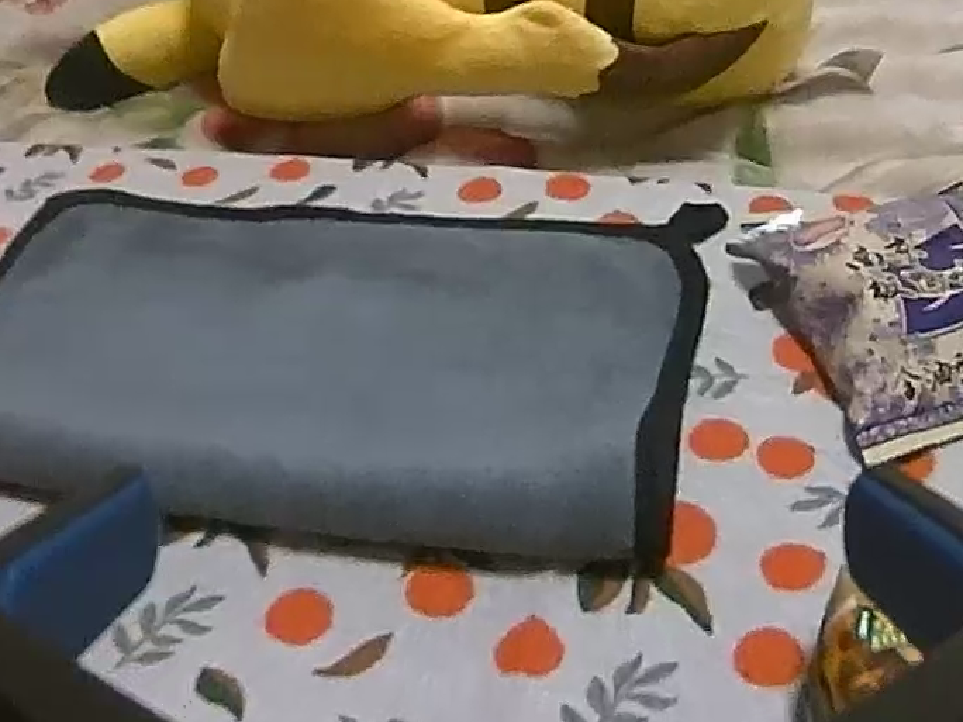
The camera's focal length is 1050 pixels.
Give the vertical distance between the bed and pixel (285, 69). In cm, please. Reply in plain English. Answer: Its height is 3.9 cm.
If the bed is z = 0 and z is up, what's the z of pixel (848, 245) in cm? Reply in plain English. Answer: It's 3.6 cm up.
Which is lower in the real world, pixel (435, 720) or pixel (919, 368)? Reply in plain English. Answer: Pixel (435, 720) is lower.
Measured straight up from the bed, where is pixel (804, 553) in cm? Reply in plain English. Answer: Its height is 0.0 cm.
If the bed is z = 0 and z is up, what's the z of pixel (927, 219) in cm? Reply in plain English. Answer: Its height is 3.7 cm.
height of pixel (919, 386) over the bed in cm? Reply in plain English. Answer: Its height is 1.7 cm.
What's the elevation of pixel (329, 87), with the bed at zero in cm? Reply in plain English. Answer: Its height is 2.8 cm.
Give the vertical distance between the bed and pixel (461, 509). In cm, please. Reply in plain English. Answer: It's 1.8 cm up.
